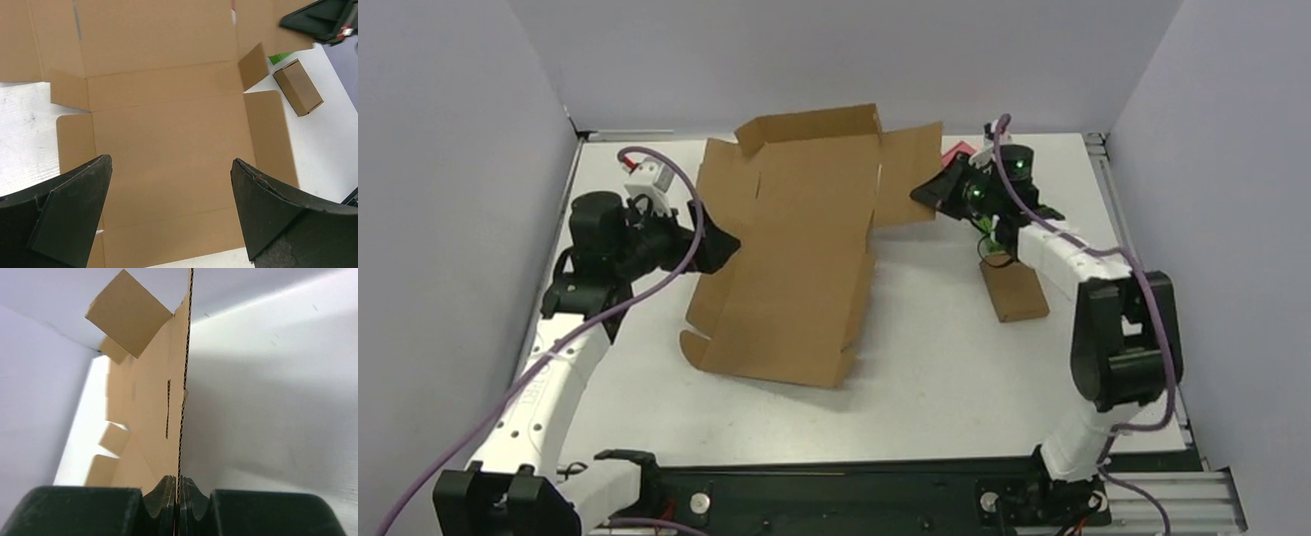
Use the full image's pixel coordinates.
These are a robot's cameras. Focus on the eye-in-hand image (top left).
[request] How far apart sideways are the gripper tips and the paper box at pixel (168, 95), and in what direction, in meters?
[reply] left 0.014 meters
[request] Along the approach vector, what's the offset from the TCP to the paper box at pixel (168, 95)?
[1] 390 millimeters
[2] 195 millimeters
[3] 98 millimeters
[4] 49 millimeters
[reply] [2]
